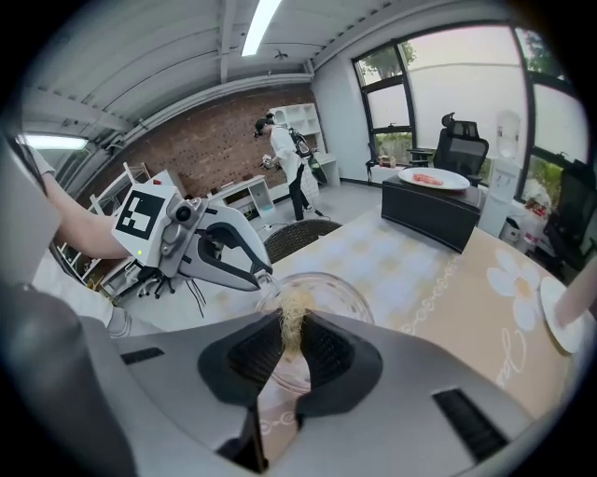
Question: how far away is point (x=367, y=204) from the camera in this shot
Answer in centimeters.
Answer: 203.5 centimeters

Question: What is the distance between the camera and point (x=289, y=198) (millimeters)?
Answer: 3154 millimeters

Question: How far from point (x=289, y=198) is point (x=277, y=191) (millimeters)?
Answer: 323 millimeters

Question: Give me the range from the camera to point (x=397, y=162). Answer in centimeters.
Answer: 209.7 centimeters

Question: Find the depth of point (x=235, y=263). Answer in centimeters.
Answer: 173.6 centimeters

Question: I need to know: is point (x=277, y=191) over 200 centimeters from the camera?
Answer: Yep

